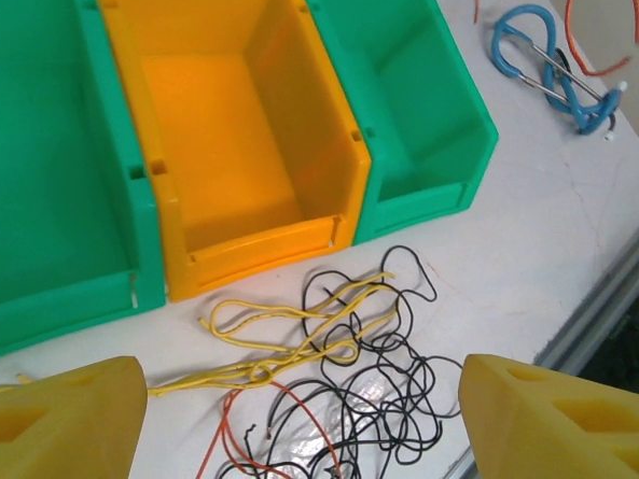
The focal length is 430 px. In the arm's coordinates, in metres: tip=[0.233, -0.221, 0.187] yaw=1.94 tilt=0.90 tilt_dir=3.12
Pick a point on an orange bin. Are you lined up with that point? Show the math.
Orange bin: at (259, 161)
Going straight down, the gripper lands at: (174, 380)
Gap right in the picture ≈ 0.045 m
Gap up in the picture ≈ 0.144 m
Picture right, in the arm's axes = (cos(yaw), sin(yaw)) = (cos(1.94), sin(1.94)) = (-0.361, 0.933)
Picture up, in the arm's axes = (-sin(yaw), cos(yaw)) = (-0.933, -0.361)
Move = gap right × picture right + gap up × picture up = 0.045 × (-0.361, 0.933) + 0.144 × (-0.933, -0.361) = (-0.151, -0.010) m
New position = tip + move = (0.233, -0.221) + (-0.151, -0.010) = (0.082, -0.231) m
Distance to move = √((-0.151)² + (-0.010)²) = 0.151 m
Lined up (within 0.02 m)? 0.151 ≥ 0.02, so no
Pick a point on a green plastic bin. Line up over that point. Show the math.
Green plastic bin: at (427, 126)
Going straight down, the gripper lands at: (174, 380)
Gap right in the picture ≈ 0.168 m
Gap up in the picture ≈ 0.183 m
Picture right, in the arm's axes = (cos(yaw), sin(yaw)) = (cos(1.94), sin(1.94)) = (-0.361, 0.933)
Picture up, in the arm's axes = (-sin(yaw), cos(yaw)) = (-0.933, -0.361)
Move = gap right × picture right + gap up × picture up = 0.168 × (-0.361, 0.933) + 0.183 × (-0.933, -0.361) = (-0.231, 0.091) m
New position = tip + move = (0.233, -0.221) + (-0.231, 0.091) = (0.002, -0.130) m
Distance to move = √((-0.231)² + 0.091²) = 0.248 m
Lined up to begin with (within 0.02 m)? 0.248 ≥ 0.02, so no
